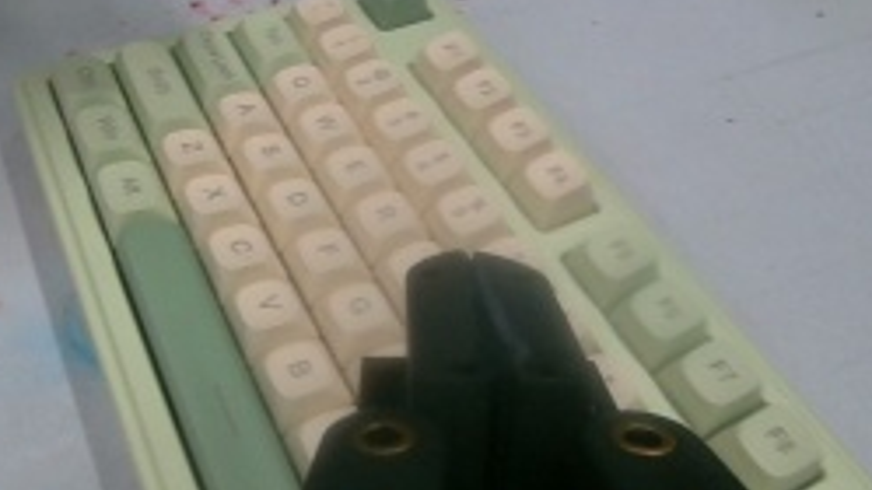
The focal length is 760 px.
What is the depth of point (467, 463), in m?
0.08
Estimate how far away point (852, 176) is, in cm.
27.8
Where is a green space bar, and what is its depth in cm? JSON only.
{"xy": [243, 463], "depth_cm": 15.5}
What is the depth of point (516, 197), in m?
0.21
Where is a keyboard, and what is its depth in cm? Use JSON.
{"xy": [309, 145], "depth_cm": 21.2}
